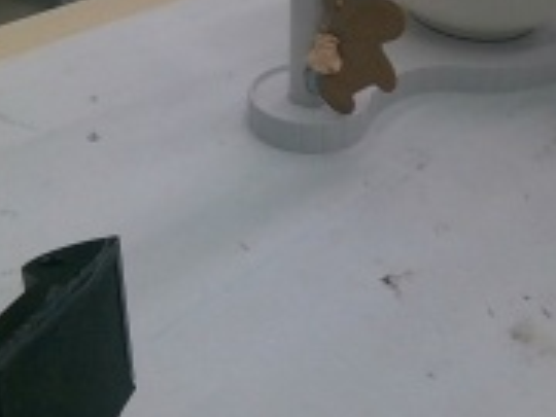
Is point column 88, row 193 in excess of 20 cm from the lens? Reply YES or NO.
YES
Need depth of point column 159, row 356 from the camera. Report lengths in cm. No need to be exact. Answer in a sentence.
The depth is 22 cm.
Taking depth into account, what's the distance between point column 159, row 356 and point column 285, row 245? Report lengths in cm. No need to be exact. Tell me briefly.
Estimated: 7 cm.
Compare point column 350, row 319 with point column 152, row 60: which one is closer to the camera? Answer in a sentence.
Point column 350, row 319 is nearer.
